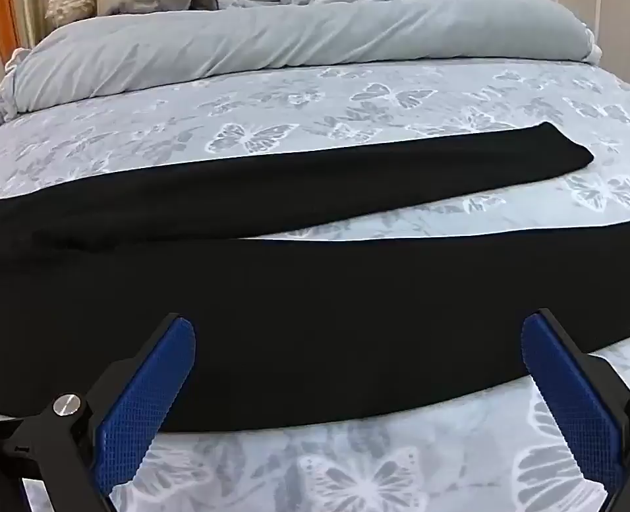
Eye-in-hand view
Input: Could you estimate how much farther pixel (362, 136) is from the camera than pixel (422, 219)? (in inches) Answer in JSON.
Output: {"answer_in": 6.2}
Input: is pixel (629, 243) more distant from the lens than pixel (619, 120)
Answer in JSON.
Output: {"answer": false}
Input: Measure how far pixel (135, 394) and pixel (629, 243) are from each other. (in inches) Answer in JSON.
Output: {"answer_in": 15.5}
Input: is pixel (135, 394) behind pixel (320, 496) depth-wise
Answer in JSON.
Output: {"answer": false}
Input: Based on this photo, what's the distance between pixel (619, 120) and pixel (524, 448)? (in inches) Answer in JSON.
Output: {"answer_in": 23.5}
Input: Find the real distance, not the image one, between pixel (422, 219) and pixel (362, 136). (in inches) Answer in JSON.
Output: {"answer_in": 8.1}
